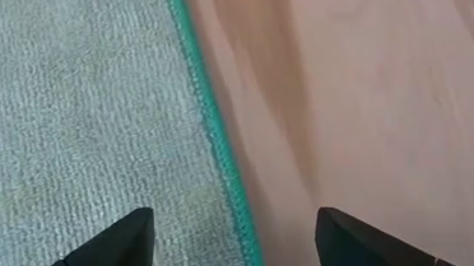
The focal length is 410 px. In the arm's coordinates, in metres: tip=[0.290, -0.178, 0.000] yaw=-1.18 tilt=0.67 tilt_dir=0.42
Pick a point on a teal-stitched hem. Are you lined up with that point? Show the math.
Teal-stitched hem: pixel (254, 248)
Going straight down, the gripper lands at: (239, 236)
Gap right in the picture ~ 0.004 m
Gap up in the picture ~ -0.004 m
Picture right, in the arm's axes = (cos(yaw), sin(yaw)) = (cos(-1.18), sin(-1.18)) = (0.381, -0.925)
Picture up, in the arm's axes = (-sin(yaw), cos(yaw)) = (0.925, 0.381)
Move = gap right * picture right + gap up * picture up = 0.004 * (0.381, -0.925) + (-0.004) * (0.925, 0.381) = (-0.002, -0.005) m
Target = tip + move = (0.290, -0.178) + (-0.002, -0.005) = (0.288, -0.183) m
Distance to move = sqrt((-0.002)**2 + (-0.005)**2) = 0.005 m
Lined up (within 0.02 m)? 0.005 < 0.02, so yes
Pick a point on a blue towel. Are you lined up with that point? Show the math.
Blue towel: pixel (7, 115)
Going straight down, the gripper lands at: (239, 236)
Gap right in the picture ~ -0.076 m
Gap up in the picture ~ 0.040 m
Picture right, in the arm's axes = (cos(yaw), sin(yaw)) = (cos(-1.18), sin(-1.18)) = (0.381, -0.925)
Picture up, in the arm's axes = (-sin(yaw), cos(yaw)) = (0.925, 0.381)
Move = gap right * picture right + gap up * picture up = -0.076 * (0.381, -0.925) + 0.040 * (0.925, 0.381) = (0.008, 0.086) m
Target = tip + move = (0.290, -0.178) + (0.008, 0.086) = (0.298, -0.092) m
Distance to move = sqrt(0.008**2 + 0.086**2) = 0.086 m
Lined up (within 0.02 m)? 0.086 >= 0.02, so no
